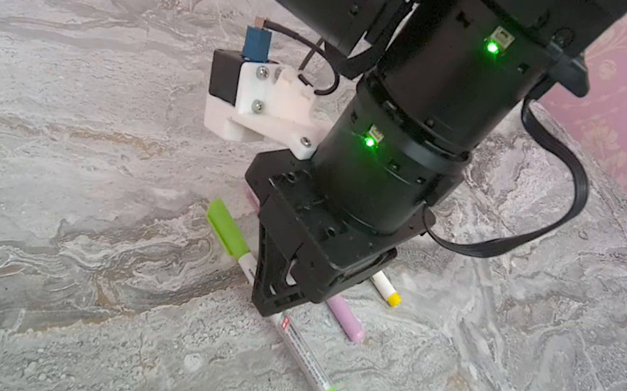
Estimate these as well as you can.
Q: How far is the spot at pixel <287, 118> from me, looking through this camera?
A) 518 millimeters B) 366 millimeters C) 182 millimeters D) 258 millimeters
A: D
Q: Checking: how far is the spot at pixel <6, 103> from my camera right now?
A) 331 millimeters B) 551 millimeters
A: A
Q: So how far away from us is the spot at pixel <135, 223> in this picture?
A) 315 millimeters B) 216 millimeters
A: A
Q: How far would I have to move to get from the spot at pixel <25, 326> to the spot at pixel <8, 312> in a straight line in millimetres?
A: 12 millimeters
